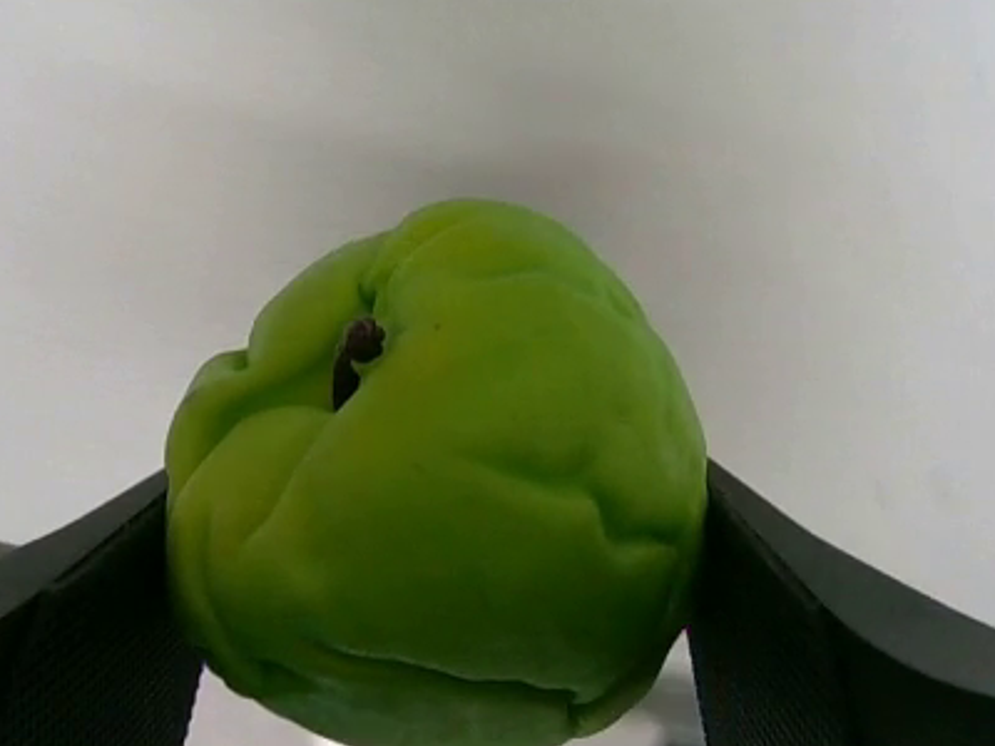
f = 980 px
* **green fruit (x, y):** (439, 478)
